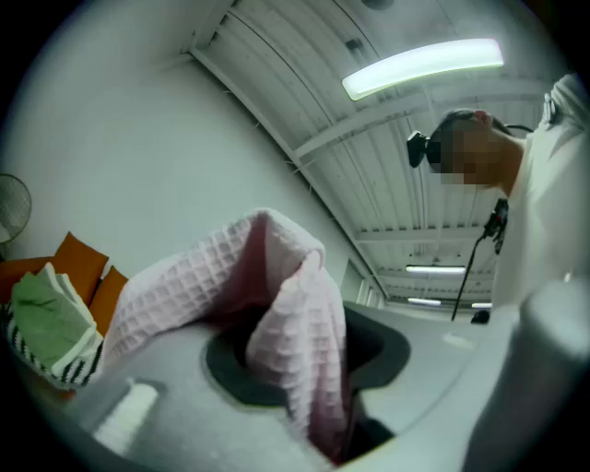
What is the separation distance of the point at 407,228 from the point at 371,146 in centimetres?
152.9

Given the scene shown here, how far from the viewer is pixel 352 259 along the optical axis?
3.013 meters

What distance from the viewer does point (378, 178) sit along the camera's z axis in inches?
61.34

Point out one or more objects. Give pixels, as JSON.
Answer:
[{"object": "cloth", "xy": [276, 313]}]

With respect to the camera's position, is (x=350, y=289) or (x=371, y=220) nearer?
(x=371, y=220)

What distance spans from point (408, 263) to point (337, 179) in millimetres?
2799

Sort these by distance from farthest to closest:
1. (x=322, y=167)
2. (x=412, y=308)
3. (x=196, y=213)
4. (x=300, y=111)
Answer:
1. (x=412, y=308)
2. (x=322, y=167)
3. (x=300, y=111)
4. (x=196, y=213)

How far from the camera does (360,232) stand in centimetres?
260.1

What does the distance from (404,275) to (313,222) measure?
10.600 feet

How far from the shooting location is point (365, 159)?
4.680ft

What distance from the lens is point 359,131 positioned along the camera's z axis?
1190 mm

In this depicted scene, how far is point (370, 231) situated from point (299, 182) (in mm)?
1626

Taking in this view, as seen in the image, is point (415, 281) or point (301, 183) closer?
point (301, 183)

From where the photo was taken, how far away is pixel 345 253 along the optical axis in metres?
2.703

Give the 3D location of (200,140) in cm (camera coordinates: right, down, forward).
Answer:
(-90.8, -88.0, 97.8)

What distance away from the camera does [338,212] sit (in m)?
2.184

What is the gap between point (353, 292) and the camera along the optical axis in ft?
11.301

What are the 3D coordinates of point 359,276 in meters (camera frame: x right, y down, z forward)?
(1.709, 1.150, 3.707)
